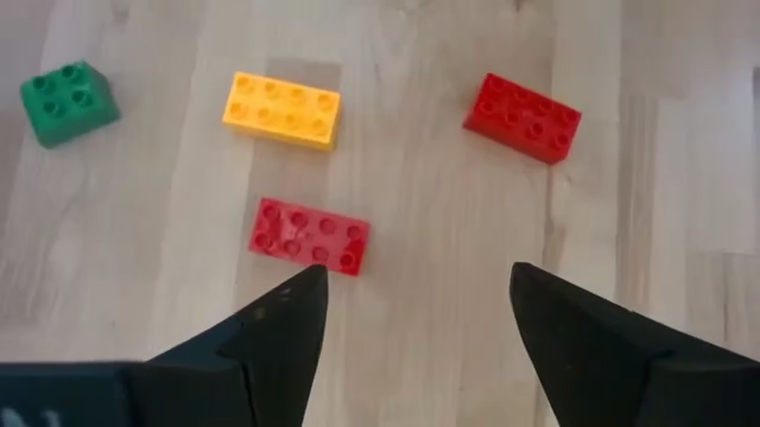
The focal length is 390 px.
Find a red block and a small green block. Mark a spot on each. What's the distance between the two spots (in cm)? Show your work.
Red block: pixel (309, 235), depth ≈ 21.8 cm
Small green block: pixel (68, 102), depth ≈ 21.9 cm
Difference in the image plane ≈ 15.9 cm
Depth difference = 21.9 − 21.8 = 0.1 cm
Distance = √(difference in the image plane² + depth difference²) = √(15.9² + 0.1²) = 15.9 cm
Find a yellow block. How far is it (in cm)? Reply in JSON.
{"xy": [282, 109], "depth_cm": 22.3}
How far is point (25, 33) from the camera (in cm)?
24.1
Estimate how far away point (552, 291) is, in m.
0.084
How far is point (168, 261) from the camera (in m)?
0.229
